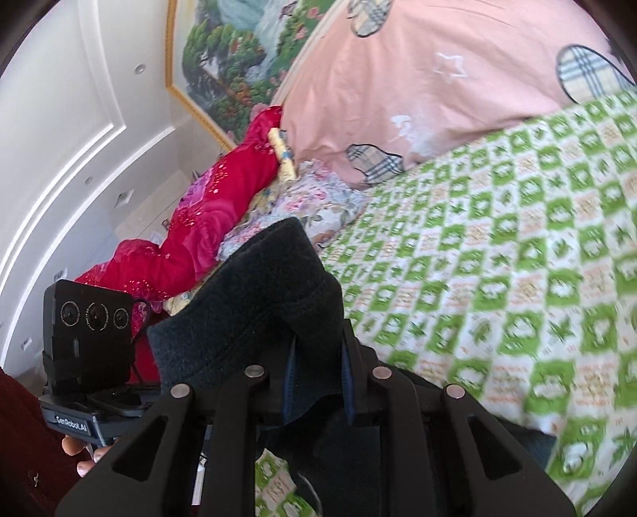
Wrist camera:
Camera-to-spot at pixel x=159, y=367 range?
Answer: Depth: 96 millimeters.
From where this photo was taken, how far away is the spot at pixel x=438, y=250?
Answer: Roughly 310 millimeters.
Would the spot at pixel x=306, y=115 be farther from the viewpoint than the spot at pixel x=473, y=106? Answer yes or no.
Answer: yes
Tell me the distance between the camera and the spot at pixel x=188, y=419.
Answer: Depth: 57 millimeters.
What distance is the spot at pixel x=271, y=199 from the camera at?
Answer: Maybe 786 millimeters.
Let me know whether the spot at pixel x=292, y=166 is farther from the camera than 1000 millimeters. Answer yes or no.
Answer: no
